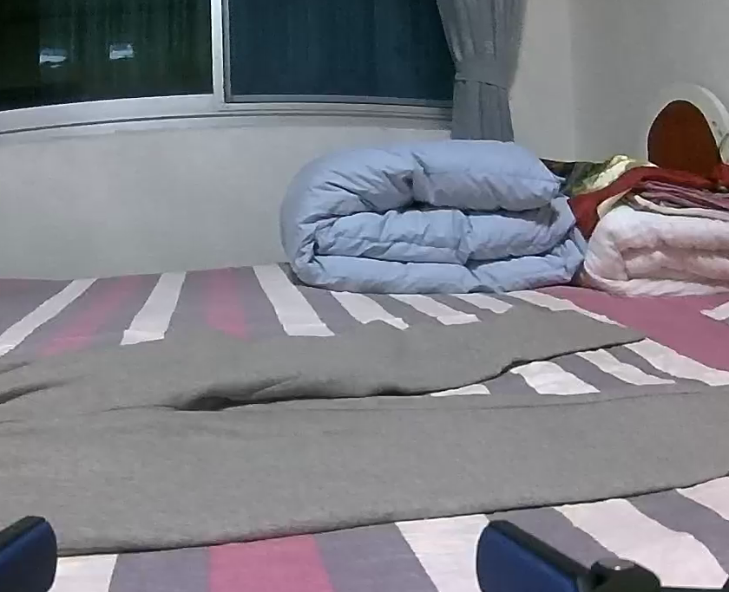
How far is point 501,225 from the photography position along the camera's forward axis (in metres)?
1.14

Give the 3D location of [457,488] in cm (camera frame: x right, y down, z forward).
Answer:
(5.9, 11.6, 38.2)

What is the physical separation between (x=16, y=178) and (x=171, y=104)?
0.52m

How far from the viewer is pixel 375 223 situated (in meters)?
1.10

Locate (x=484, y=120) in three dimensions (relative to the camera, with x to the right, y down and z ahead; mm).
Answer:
(390, -562, 1986)

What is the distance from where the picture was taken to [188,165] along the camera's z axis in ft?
6.07

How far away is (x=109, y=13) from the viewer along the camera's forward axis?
177.6cm

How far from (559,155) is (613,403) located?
179.9cm

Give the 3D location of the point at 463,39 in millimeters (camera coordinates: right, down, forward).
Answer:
(332, -823, 1942)

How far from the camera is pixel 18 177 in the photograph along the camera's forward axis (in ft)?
5.57

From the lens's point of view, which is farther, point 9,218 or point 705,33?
point 9,218

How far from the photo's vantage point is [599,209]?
45.42 inches

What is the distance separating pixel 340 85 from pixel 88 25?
32.28 inches

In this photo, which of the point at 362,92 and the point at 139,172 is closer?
the point at 139,172

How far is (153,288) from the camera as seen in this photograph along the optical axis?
1193 millimetres

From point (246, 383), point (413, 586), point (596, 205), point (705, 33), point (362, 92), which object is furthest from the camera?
point (362, 92)

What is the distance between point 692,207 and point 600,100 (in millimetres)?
975

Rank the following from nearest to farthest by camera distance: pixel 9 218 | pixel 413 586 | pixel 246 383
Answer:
pixel 413 586, pixel 246 383, pixel 9 218

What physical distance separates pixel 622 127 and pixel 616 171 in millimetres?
836

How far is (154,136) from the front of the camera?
1.81 m

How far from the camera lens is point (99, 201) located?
1.78 meters

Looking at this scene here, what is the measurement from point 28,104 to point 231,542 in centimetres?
186.3

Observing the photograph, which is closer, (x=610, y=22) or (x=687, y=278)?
(x=687, y=278)
